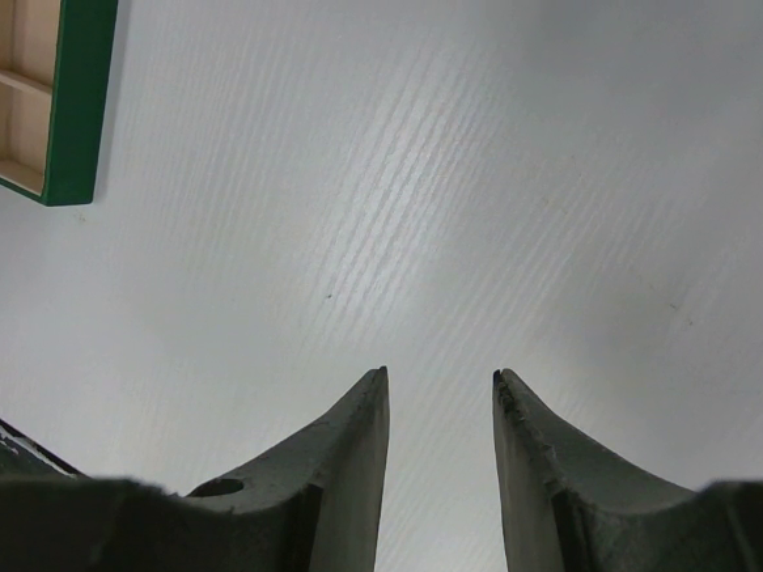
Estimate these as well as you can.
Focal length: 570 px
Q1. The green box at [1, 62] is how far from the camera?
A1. About 9.8 inches.

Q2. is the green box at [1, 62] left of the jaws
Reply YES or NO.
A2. YES.

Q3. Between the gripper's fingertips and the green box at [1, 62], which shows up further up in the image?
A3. The green box at [1, 62].

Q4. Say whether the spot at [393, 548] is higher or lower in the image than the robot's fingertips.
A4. Lower.

